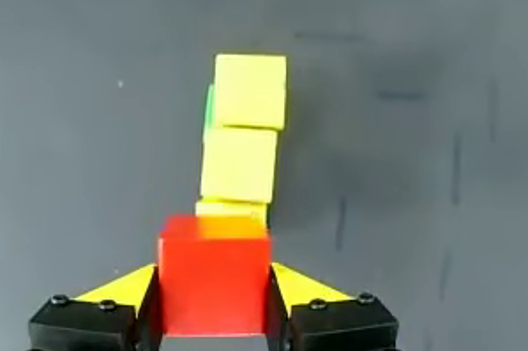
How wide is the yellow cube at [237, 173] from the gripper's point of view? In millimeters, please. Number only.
30
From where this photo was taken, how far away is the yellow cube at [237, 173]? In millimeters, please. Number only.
156
